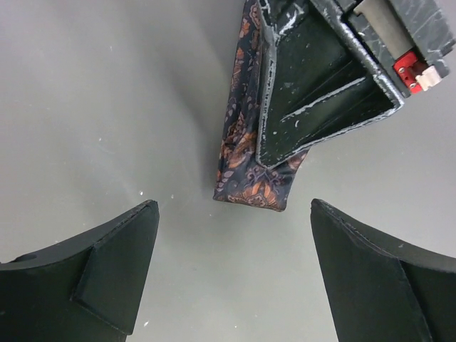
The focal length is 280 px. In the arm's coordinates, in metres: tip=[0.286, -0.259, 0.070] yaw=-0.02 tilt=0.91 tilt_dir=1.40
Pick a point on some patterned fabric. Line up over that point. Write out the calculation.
Patterned fabric: pixel (246, 183)
Going straight down, the gripper lands at: (223, 201)
Offset right in the picture ≈ 0.015 m
Offset up in the picture ≈ 0.012 m
Picture right, in the arm's axes = (cos(yaw), sin(yaw)) = (cos(-0.02), sin(-0.02)) = (1.000, -0.020)
Picture up, in the arm's axes = (-sin(yaw), cos(yaw)) = (0.020, 1.000)
Move = offset right × picture right + offset up × picture up = 0.015 × (1.000, -0.020) + 0.012 × (0.020, 1.000) = (0.015, 0.012) m
Target = tip + move = (0.286, -0.259) + (0.015, 0.012) = (0.301, -0.247) m
Distance to move = √(0.015² + 0.012²) = 0.019 m
Lined up before the move (within 0.02 m)? 0.019 < 0.02, so yes
